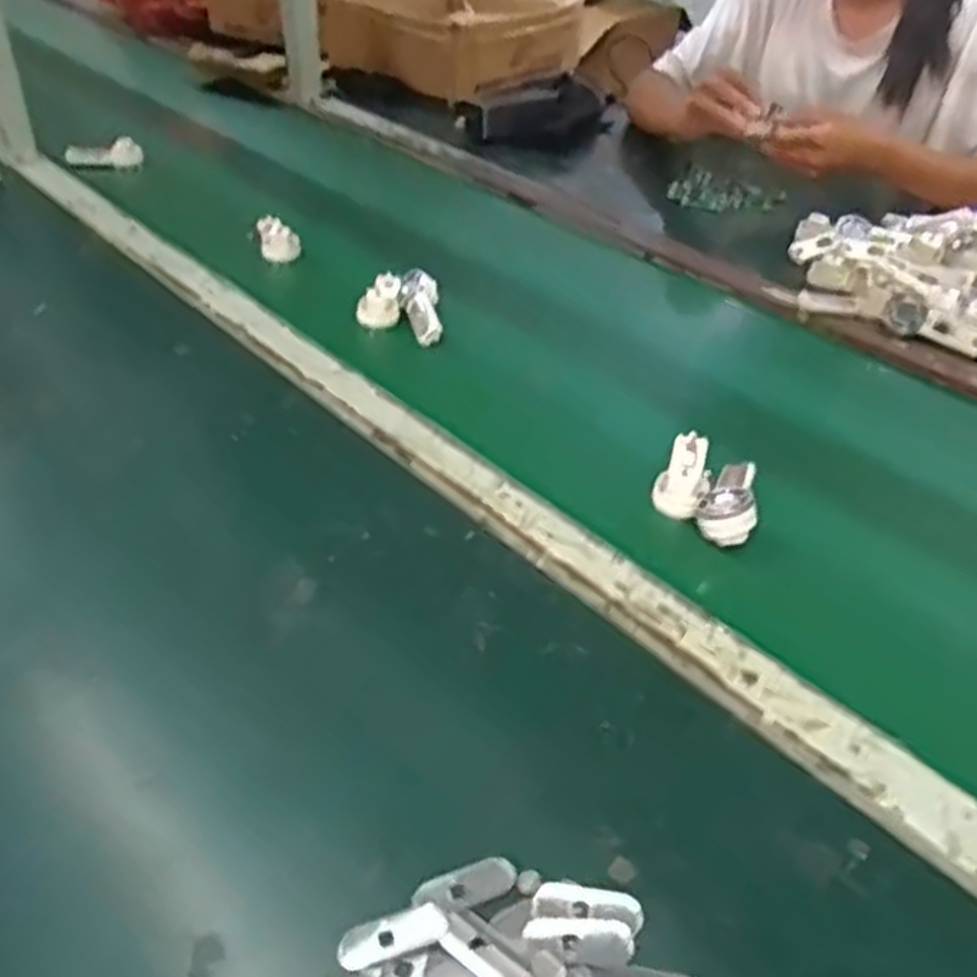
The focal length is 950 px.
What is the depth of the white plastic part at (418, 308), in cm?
90.1
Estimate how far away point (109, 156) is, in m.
1.209
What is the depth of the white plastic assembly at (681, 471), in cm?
71.5
